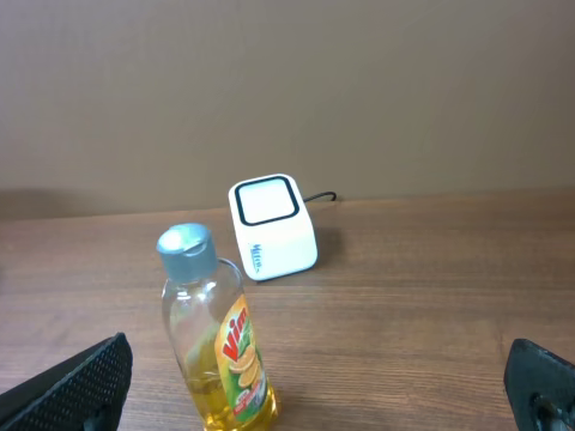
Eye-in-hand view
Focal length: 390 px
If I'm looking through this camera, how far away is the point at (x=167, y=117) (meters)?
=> 0.648
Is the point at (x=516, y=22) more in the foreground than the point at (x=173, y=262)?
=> nope
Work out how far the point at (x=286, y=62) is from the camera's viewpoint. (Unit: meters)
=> 0.561
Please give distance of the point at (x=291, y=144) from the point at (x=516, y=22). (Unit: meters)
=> 0.348
